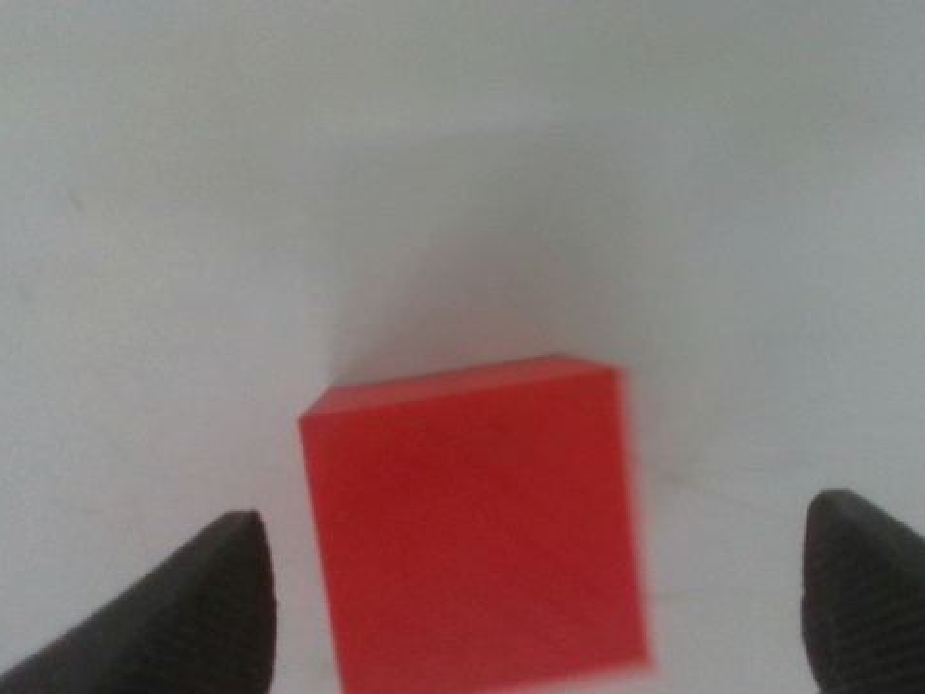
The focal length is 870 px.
How far do the arm's fingertips sit from the red cube? Roughly is fine.
=> 3 cm.
